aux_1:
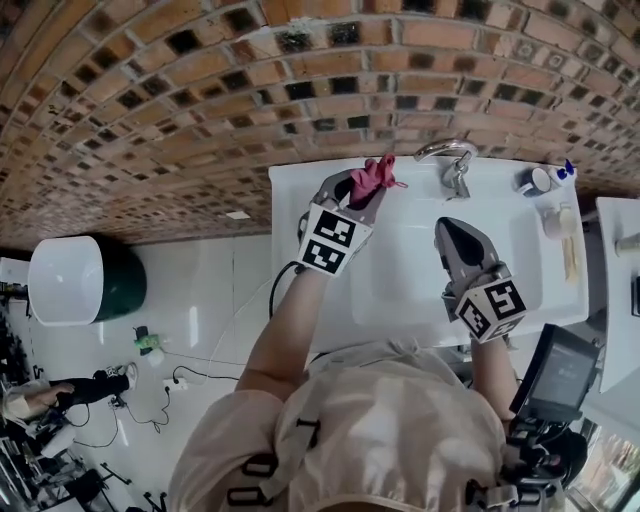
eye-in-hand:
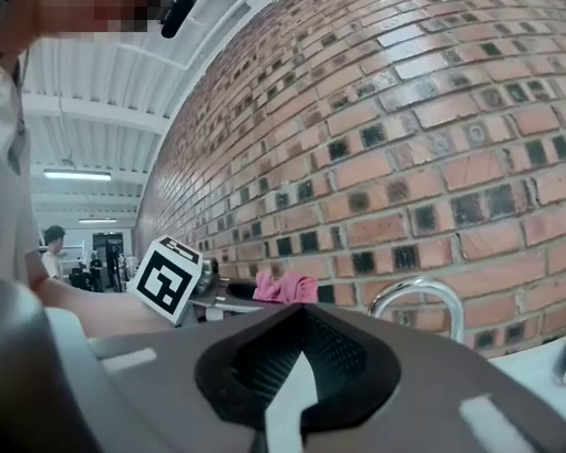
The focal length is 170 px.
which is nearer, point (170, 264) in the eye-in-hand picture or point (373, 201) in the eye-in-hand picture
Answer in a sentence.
Point (170, 264) in the eye-in-hand picture is closest.
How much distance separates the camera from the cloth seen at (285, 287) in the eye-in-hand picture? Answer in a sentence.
The cloth seen at (285, 287) in the eye-in-hand picture sits about 0.208 meters away.
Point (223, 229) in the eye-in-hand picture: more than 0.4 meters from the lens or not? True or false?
True.
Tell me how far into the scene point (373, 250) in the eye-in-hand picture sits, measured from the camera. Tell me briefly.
0.284 meters from the camera.
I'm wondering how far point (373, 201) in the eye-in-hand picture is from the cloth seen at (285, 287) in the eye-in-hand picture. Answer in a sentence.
It's about 0.221 meters.
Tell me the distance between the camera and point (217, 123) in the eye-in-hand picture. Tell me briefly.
Roughly 0.690 meters.
